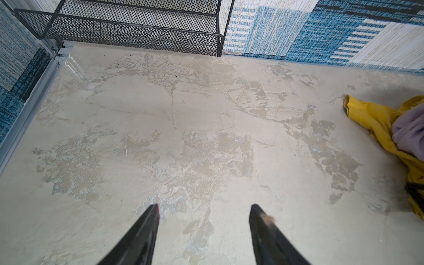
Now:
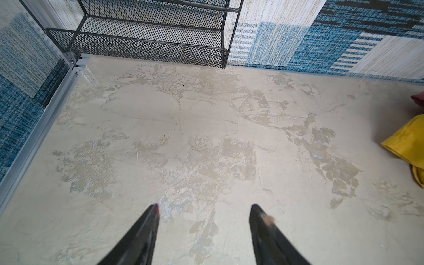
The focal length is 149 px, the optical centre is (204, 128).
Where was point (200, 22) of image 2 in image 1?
[193, 6]
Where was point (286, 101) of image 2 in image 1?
[284, 92]
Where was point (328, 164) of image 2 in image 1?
[327, 158]
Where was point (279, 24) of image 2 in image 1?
[279, 9]
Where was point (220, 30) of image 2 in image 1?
[215, 15]
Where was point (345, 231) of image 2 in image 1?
[344, 227]
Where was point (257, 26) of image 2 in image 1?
[255, 11]
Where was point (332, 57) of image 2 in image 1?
[332, 46]
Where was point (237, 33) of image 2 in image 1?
[233, 19]
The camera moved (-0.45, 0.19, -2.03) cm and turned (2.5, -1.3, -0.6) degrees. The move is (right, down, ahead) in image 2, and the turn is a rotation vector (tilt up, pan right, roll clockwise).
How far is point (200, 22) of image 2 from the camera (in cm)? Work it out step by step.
Match in image 1: (193, 6)
Lens distortion: small, but non-square pixels can throw off triangulation
Depth by eye ≈ 35.5 cm
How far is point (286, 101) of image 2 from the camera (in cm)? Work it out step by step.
Match in image 1: (284, 92)
Lens distortion: small
Corrected for the turn = (284, 92) rotated by (-2.5, 1.3, 0.6) degrees = (288, 99)
Shift in x = 288 − 286 = 2 px, too small to triangulate
Depth by eye ≈ 39.5 cm
